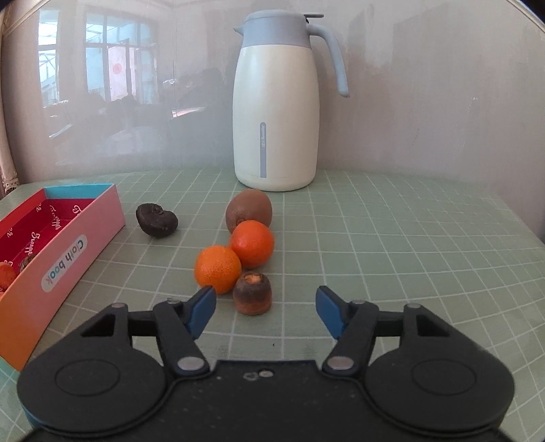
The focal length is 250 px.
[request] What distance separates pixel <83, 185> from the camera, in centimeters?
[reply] 26.9
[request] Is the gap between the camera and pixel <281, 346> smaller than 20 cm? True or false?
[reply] True.
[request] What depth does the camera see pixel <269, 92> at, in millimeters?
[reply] 286
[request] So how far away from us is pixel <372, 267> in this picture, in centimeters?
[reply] 22.7
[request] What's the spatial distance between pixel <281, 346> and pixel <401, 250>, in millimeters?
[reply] 170
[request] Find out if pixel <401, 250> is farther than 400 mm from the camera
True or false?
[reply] False.
